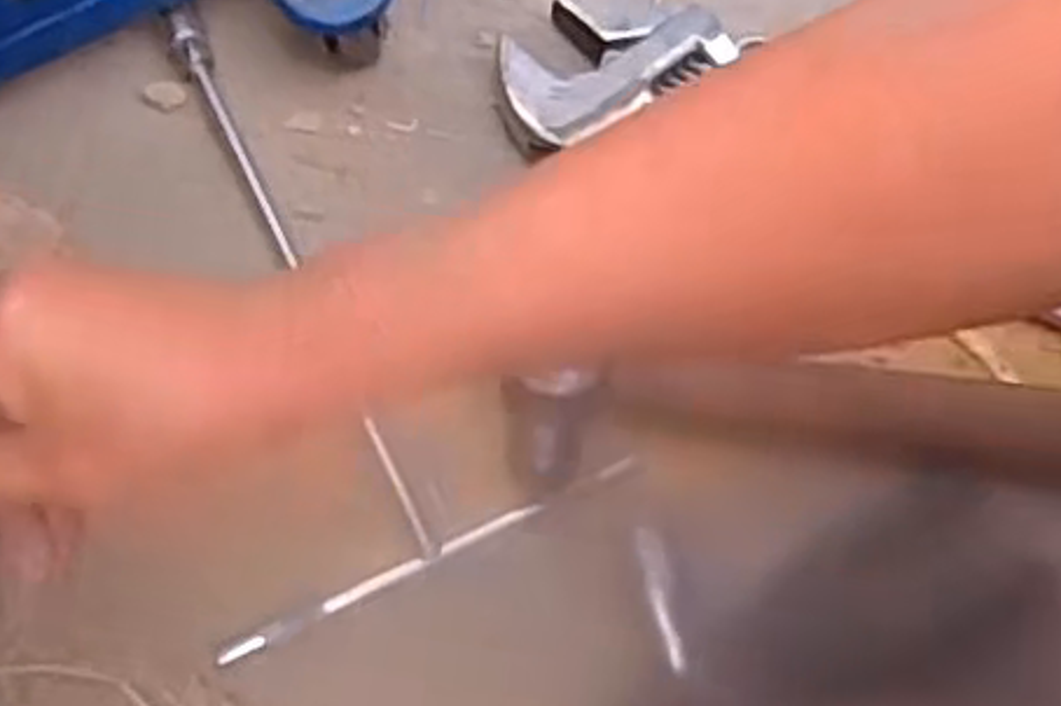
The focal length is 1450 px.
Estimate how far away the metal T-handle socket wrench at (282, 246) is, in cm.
61.4
